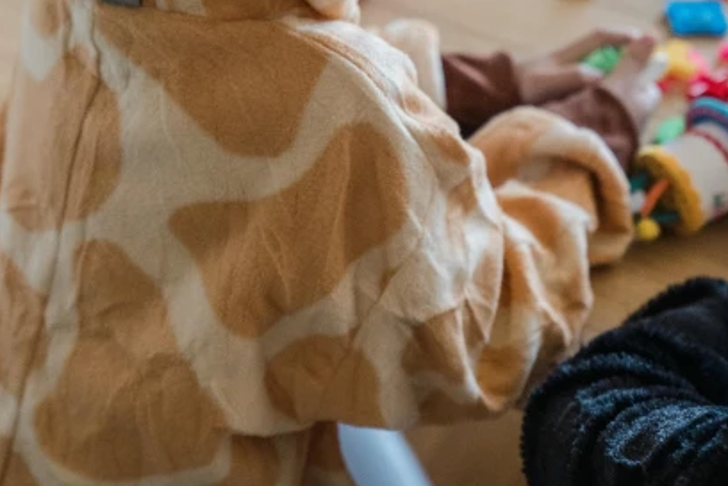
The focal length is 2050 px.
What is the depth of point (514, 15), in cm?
126.9
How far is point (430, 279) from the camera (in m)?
0.985
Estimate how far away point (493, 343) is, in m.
1.041
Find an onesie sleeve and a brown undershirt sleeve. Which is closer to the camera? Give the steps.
Onesie sleeve: pixel (475, 274), depth ≈ 101.7 cm
Brown undershirt sleeve: pixel (504, 93), depth ≈ 119.3 cm
Compare the depths: 101.7 < 119.3
Answer: onesie sleeve
